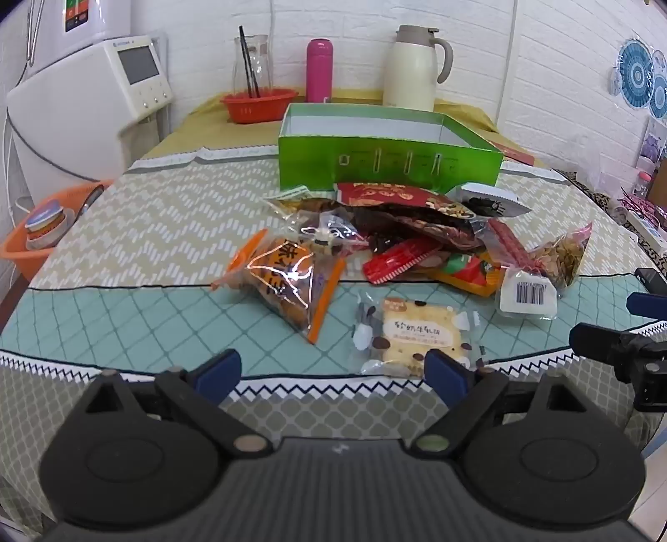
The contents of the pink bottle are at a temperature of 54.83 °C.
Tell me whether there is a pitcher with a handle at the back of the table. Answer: Yes, a cream-coloured pitcher with a grey-brown handle stands at the back of the table.
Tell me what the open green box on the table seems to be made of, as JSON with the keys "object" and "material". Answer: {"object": "open green box", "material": "cardboard"}
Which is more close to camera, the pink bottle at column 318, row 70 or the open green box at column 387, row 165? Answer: the open green box
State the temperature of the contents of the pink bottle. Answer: The contents of the pink bottle are at 54.83 °C.
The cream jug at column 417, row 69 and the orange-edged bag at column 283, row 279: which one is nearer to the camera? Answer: the orange-edged bag
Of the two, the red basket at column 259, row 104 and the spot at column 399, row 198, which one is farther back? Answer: the red basket
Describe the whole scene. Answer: A table with a patterned cloth holds a pile of packaged snacks in front of an open green box. Behind the box are a pink bottle, a light-coloured pitcher and a glass jar in a red basket, against a white brick wall. Black gripper parts fill the bottom of the view.
